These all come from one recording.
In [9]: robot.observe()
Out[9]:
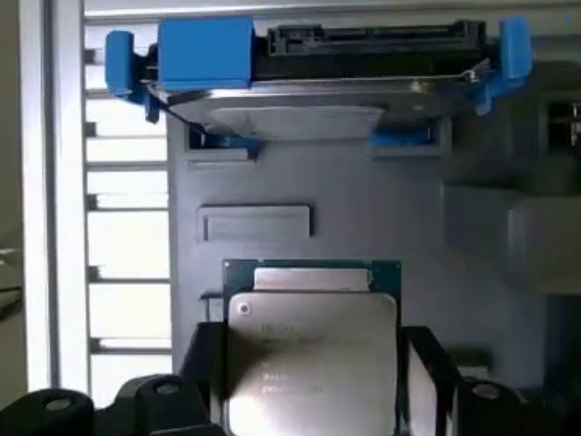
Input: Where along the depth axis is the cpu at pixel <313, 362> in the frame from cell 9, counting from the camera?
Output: Around 0.142 metres.
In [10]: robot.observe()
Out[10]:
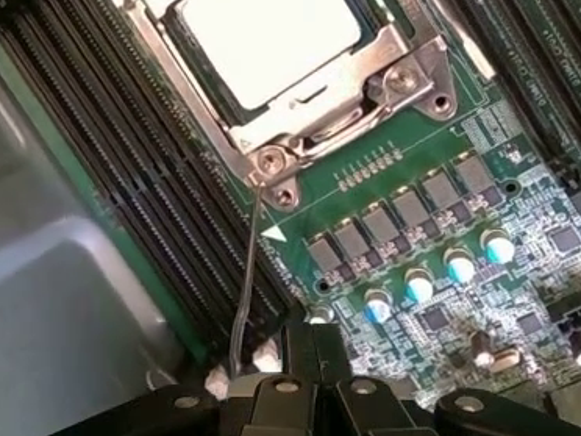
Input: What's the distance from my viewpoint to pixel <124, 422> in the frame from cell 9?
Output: Around 0.102 metres.
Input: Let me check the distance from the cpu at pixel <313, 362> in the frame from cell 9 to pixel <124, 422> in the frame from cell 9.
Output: Around 0.052 metres.
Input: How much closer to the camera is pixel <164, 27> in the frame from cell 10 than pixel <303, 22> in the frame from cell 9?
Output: 0.138 metres.
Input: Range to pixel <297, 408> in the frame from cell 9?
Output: Around 0.142 metres.
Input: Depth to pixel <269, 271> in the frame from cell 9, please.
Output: Around 0.149 metres.
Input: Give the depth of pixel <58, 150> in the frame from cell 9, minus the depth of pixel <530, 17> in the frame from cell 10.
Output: 0.170 metres.
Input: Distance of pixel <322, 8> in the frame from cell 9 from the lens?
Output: Around 0.321 metres.
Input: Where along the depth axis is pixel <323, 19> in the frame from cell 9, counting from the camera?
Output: Around 0.322 metres.
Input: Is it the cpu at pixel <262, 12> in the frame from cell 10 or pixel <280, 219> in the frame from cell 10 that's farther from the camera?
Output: Pixel <280, 219> in the frame from cell 10.
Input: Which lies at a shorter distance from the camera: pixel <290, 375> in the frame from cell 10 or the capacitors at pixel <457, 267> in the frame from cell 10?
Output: Pixel <290, 375> in the frame from cell 10.
